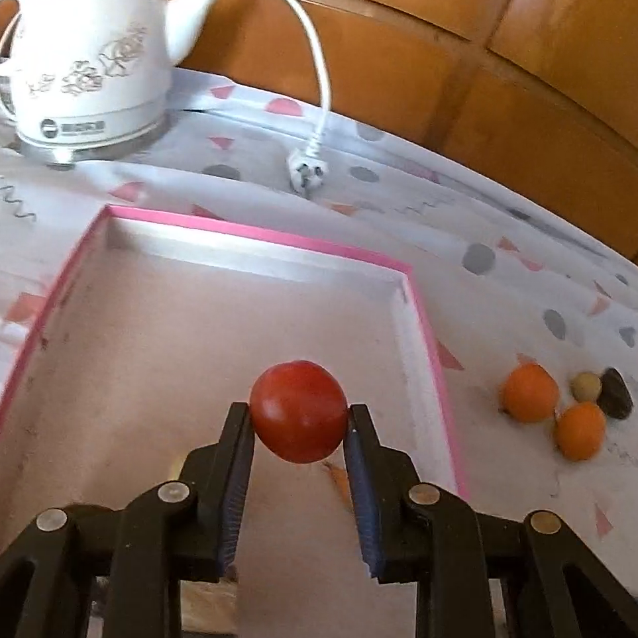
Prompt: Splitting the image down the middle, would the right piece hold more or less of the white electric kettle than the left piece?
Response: Less.

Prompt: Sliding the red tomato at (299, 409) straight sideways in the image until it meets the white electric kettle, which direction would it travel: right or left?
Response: Left.

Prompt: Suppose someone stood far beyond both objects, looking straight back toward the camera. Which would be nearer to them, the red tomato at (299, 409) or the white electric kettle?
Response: The white electric kettle.

